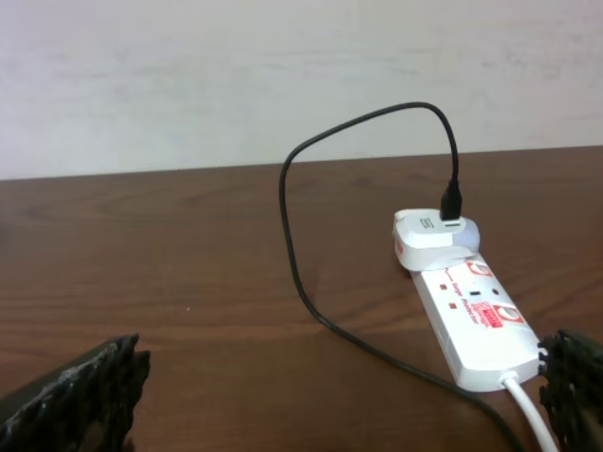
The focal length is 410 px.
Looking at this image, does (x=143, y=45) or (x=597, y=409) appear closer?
(x=597, y=409)

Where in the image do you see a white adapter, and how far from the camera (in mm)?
(431, 236), 330 mm

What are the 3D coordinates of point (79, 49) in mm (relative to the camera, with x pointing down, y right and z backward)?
(-225, -281, -537)

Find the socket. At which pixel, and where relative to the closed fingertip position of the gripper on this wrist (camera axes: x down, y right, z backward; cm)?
[476,319], offset (3.3, 11.8, -18.8)

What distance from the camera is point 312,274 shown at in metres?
0.38

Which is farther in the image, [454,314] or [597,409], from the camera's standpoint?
[454,314]

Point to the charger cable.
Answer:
(290,251)

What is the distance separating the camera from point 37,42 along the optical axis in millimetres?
533

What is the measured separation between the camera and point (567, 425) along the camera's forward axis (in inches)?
3.02

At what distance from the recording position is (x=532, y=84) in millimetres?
566

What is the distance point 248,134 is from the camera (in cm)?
59.9

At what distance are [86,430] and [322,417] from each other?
201mm

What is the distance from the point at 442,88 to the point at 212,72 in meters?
0.32

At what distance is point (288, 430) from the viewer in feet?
0.83

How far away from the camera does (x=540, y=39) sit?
534 mm

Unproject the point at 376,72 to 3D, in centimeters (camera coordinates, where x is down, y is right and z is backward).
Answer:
(-21.3, 10.4, -55.5)

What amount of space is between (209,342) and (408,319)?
0.518ft

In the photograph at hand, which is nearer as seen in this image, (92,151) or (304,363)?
(304,363)

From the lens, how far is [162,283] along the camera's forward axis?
0.40m

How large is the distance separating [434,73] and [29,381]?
56.1 centimetres
